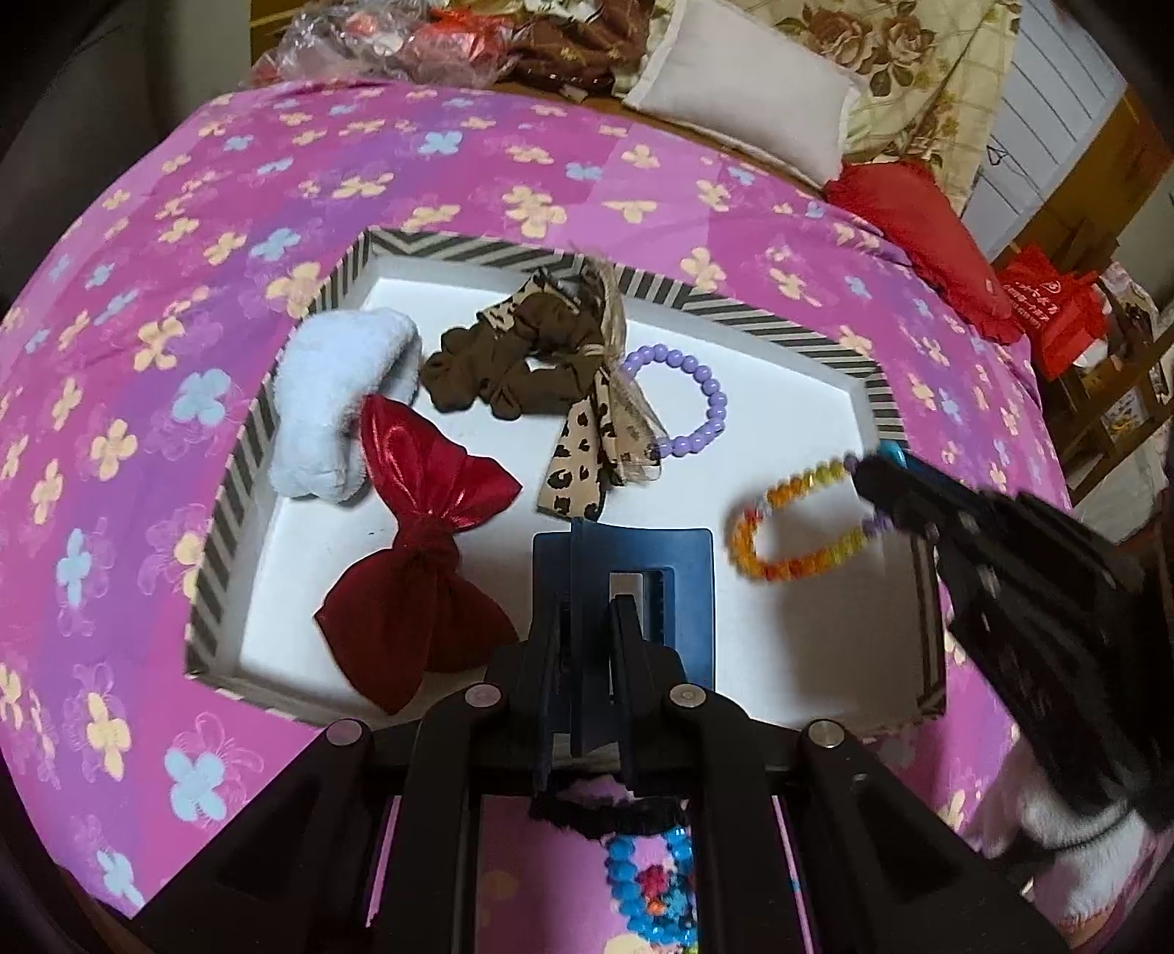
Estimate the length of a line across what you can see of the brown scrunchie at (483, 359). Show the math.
True span ≈ 8.2 cm
Opposite edges: (446, 411), (596, 313)
Span in pixels = √((596 - 446)² + (411 - 313)²) = 179 px
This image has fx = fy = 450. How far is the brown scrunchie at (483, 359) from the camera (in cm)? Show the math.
Distance from the camera = focal length · true span / span in pixels = 450 · 8.2 / 179 = 20.6 cm
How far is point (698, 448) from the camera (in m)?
0.22
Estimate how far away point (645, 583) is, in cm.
13.0
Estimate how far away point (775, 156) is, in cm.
56.3
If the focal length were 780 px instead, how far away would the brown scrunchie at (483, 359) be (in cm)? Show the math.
Distance from the camera = focal length · true span / span in pixels = 780 · 8.2 / 179 = 35.7 cm
